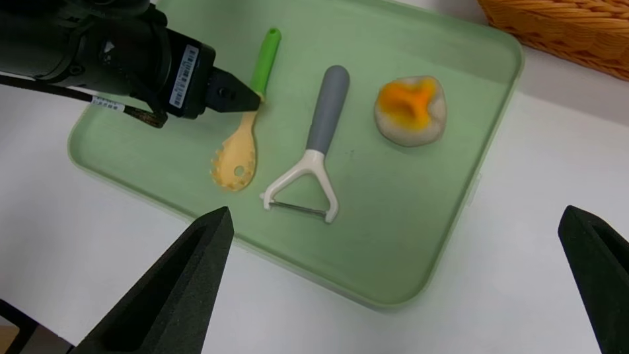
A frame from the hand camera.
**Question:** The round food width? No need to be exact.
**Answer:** around 6cm

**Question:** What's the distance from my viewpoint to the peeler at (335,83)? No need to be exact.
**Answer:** around 38cm

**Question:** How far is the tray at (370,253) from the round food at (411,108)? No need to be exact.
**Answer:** around 12cm

